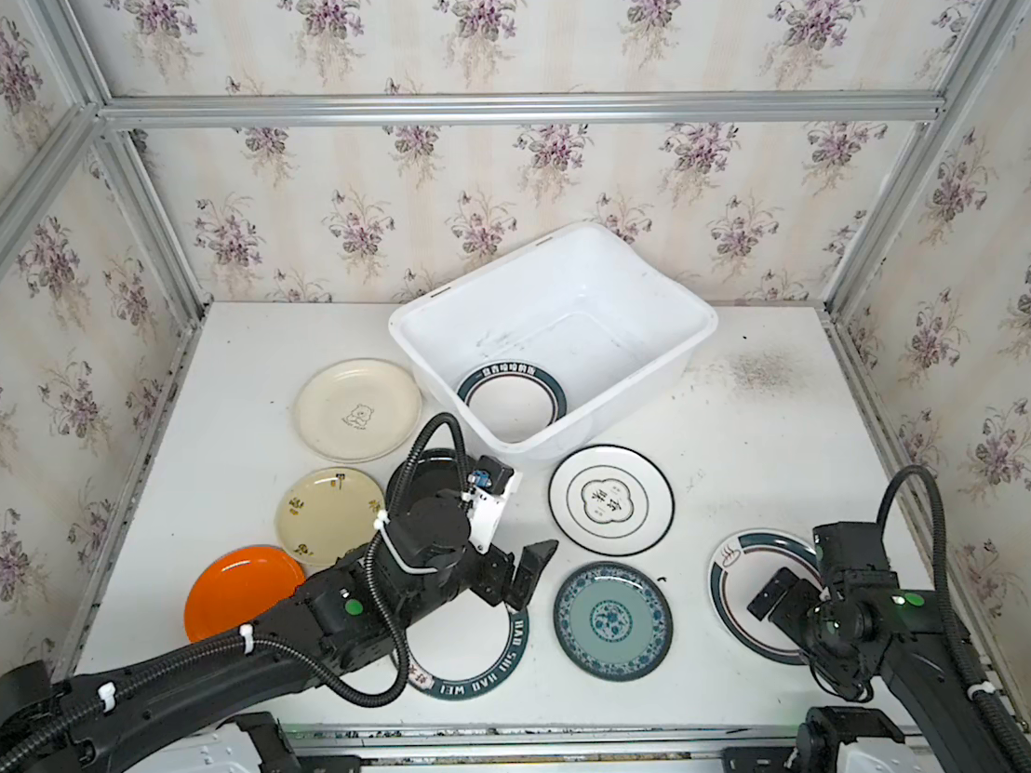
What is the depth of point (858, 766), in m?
0.62
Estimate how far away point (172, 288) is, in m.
1.19
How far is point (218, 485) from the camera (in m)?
0.99
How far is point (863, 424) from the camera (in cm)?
109.7
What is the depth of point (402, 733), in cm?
80.7
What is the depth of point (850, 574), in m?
0.66
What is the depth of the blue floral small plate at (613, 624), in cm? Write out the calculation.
Edge pixels: (571, 665), (655, 582)
Physical size: about 15.3 cm
Size in the image = sqrt((655 - 571)^2 + (665 - 582)^2) = 118 px
Focal length: about 680 px
Distance from the camera = focal length * physical size / size in the image = 680 * 15.3 / 118 = 88.2 cm
